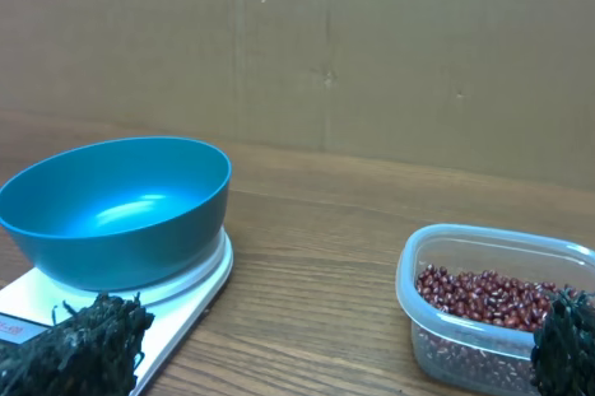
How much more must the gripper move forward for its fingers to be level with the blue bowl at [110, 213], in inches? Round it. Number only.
10

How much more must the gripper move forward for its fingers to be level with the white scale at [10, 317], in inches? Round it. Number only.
6

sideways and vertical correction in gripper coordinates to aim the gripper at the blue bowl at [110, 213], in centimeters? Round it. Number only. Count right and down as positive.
(-22, 13)

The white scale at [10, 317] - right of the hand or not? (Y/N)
N

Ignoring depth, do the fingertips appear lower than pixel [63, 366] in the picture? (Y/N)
N

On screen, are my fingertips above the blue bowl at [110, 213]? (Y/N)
N

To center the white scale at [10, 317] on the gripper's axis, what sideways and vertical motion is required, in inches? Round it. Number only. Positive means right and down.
(-10, 6)

